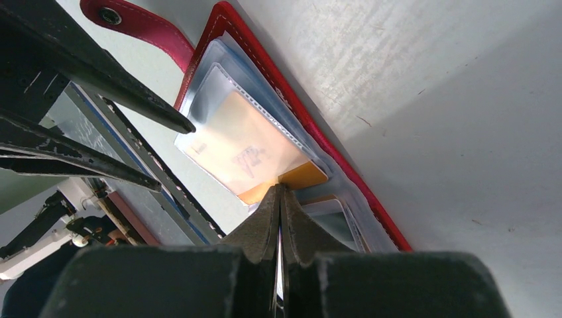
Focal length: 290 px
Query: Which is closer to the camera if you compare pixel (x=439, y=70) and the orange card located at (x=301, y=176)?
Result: pixel (x=439, y=70)
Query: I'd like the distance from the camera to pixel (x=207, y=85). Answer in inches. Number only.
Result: 5
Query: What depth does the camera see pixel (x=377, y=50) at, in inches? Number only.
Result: 3
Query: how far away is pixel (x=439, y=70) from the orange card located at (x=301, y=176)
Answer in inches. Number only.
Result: 3
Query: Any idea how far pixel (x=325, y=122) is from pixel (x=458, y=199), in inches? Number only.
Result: 2
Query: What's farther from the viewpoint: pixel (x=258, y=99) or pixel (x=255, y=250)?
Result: pixel (x=258, y=99)
